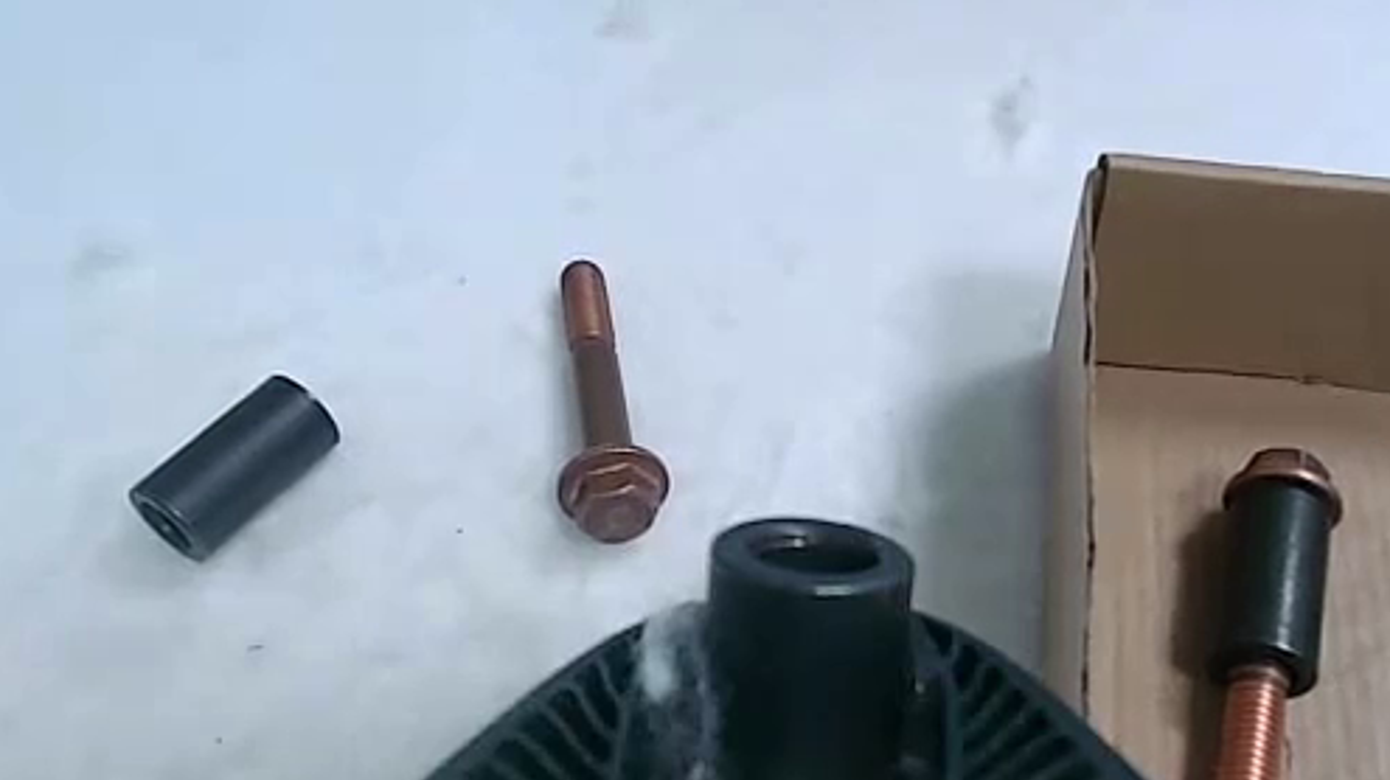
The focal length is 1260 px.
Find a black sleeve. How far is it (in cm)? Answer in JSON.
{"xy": [790, 739], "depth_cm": 11.9}
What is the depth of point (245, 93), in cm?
34.3
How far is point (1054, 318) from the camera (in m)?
0.288
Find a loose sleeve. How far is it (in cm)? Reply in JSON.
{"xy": [234, 467], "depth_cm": 23.5}
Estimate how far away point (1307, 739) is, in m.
0.212
